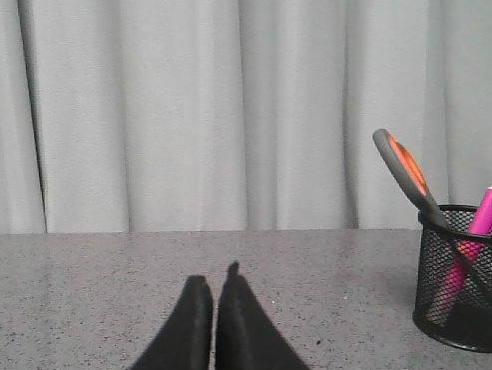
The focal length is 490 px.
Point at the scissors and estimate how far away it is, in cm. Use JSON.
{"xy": [400, 162], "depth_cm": 40.1}
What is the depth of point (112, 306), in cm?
45.4
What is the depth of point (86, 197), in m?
0.631
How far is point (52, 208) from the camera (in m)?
0.630
